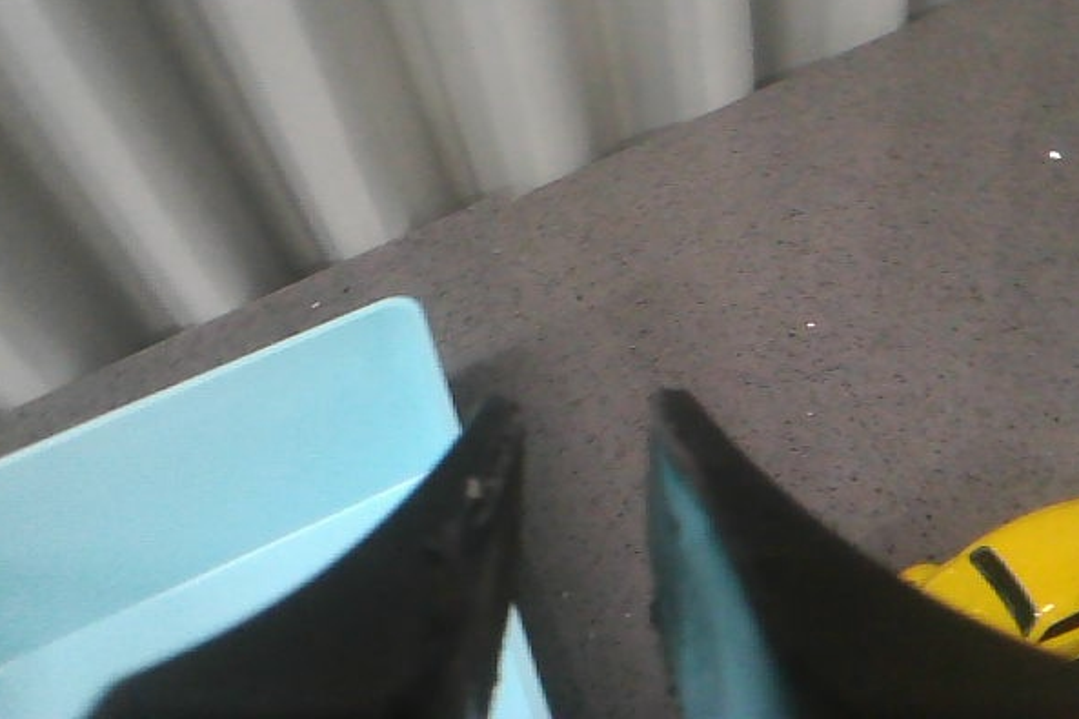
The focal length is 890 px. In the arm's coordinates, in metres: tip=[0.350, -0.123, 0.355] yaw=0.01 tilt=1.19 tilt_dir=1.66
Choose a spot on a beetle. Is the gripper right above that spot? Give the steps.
Beetle: pixel (1059, 574)
Spot straight below the gripper: (574, 500)
Offset right in the image ≈ 0.131 m
Offset up in the image ≈ 0.082 m (measured parallel to the ground, though from here the point appears below the landing spot)
Image right, in the arm's axes = (cos(yaw), sin(yaw)) = (cos(0.01), sin(0.01)) = (1.000, 0.010)
Image up, in the arm's axes = (-sin(yaw), cos(yaw)) = (-0.010, 1.000)
Move = offset right · image right + offset up · image up = 0.131 · (1.000, 0.010) + 0.082 · (-0.010, 1.000) = (0.130, 0.083) m
Goal = tip + move = (0.350, -0.123) + (0.130, 0.083) = (0.480, -0.040) m
Distance to move = √(0.130² + 0.083²) = 0.154 m
Lined up (within 0.02 m)? 0.154 ≥ 0.02, so no
